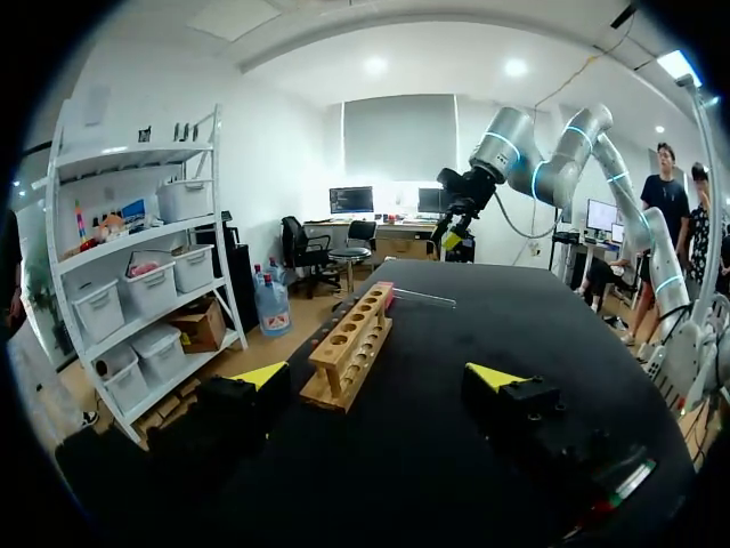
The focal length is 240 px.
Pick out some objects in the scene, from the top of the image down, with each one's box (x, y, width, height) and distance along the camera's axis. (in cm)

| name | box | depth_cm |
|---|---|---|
| grey window blind | [343, 95, 113, 87] | 252.9 |
| computer monitor | [330, 187, 44, 28] | 289.9 |
| computer monitor | [417, 188, 32, 25] | 256.6 |
| black office chair | [282, 216, 59, 83] | 253.6 |
| white plastic bin | [175, 244, 38, 48] | 111.3 |
| round stool | [328, 248, 44, 45] | 188.4 |
| large blue water bottle | [256, 274, 35, 63] | 169.3 |
| wooden test tube rack | [300, 284, 92, 128] | 25.6 |
| cardboard box | [168, 297, 58, 57] | 117.0 |

